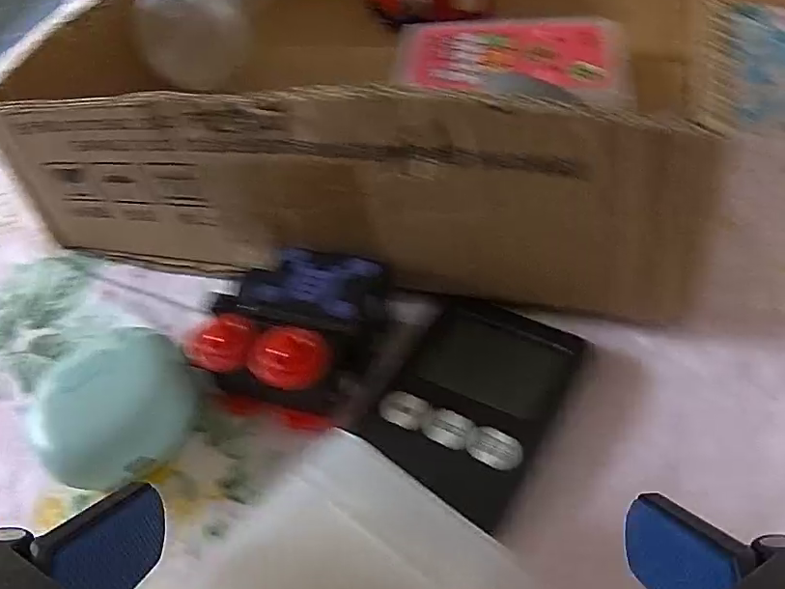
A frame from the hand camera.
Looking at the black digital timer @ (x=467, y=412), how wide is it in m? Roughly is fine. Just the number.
0.05

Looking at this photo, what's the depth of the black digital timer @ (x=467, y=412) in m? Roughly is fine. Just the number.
0.20

